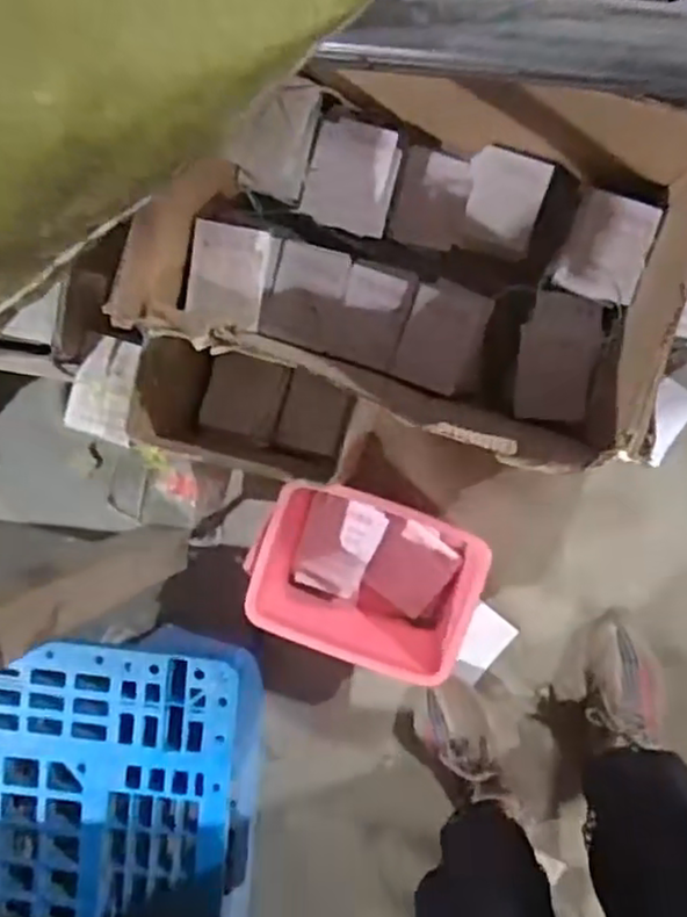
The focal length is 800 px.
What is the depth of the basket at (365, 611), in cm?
100.6
